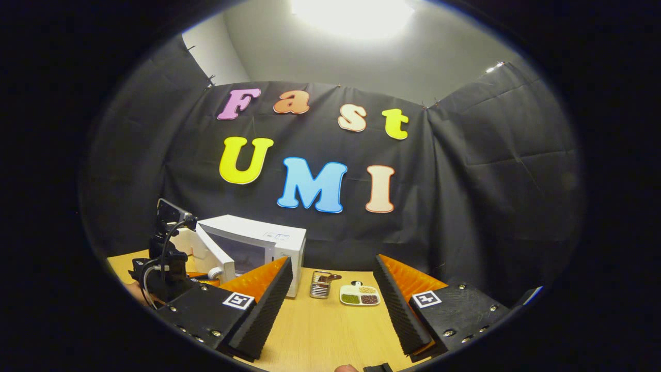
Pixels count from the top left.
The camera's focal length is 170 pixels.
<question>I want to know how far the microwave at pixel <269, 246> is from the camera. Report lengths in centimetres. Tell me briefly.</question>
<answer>The range from the camera to the microwave at pixel <269, 246> is 46.6 cm.</answer>
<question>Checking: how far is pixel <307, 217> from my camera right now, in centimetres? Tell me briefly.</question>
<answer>The distance from the camera to pixel <307, 217> is 84.3 cm.</answer>
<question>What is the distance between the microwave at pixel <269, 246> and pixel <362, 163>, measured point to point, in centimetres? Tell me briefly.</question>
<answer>The segment joining the microwave at pixel <269, 246> and pixel <362, 163> has a length of 70.5 cm.</answer>
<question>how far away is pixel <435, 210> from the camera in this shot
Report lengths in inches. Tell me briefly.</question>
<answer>Looking through the camera, pixel <435, 210> is about 34.6 in away.</answer>
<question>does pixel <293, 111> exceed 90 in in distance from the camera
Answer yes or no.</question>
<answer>No.</answer>
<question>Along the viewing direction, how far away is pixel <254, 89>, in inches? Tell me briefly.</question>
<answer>From where the picture was taken, pixel <254, 89> is about 35.0 in away.</answer>
